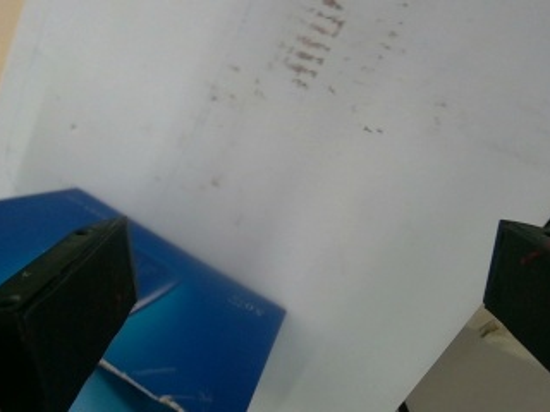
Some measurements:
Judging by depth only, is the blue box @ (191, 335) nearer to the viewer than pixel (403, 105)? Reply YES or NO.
YES

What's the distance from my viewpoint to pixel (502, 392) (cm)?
around 75.1 cm

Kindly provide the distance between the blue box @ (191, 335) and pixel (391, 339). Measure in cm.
around 18.2 cm

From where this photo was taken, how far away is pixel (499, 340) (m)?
around 0.430 m

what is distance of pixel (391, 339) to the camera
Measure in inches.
around 13.3 in

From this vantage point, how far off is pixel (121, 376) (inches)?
around 8.3 in

